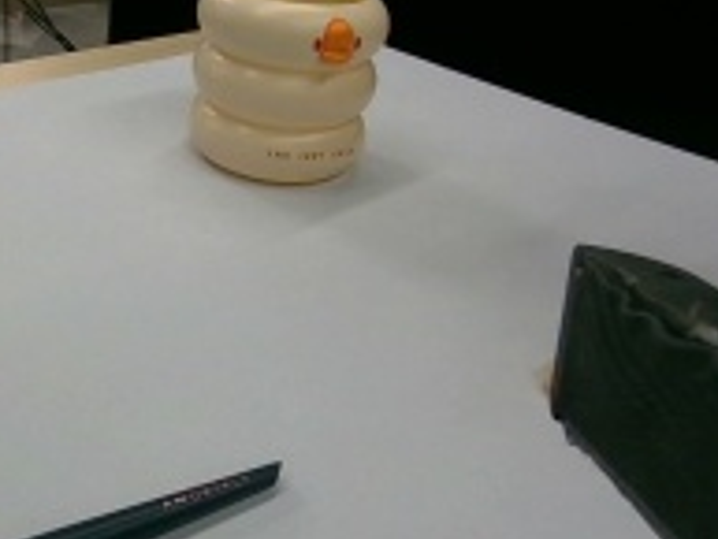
The distance from the camera to the point at (x=187, y=42) is 70.8 centimetres.
The range from the camera to the point at (x=407, y=455) is 29.1 centimetres.
Seen from the camera, the point at (x=377, y=518) lies at a depth of 26.4 centimetres.
In this image, the depth of the point at (x=46, y=369) is roughly 28.5 centimetres.
When the point at (x=619, y=284) and the point at (x=359, y=537) are compared by distance to the camera, the closer is the point at (x=619, y=284).
